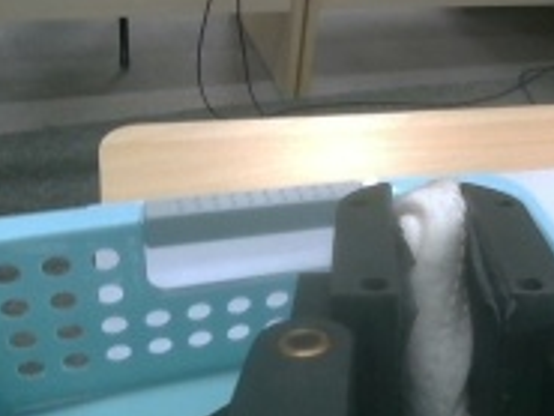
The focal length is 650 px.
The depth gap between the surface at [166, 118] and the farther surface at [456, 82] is 0.3 metres.
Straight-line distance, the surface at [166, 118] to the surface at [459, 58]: 0.9 metres.
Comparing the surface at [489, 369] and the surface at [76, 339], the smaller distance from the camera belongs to the surface at [489, 369].
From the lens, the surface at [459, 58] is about 1.9 metres away.
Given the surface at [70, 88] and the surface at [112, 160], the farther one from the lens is the surface at [70, 88].
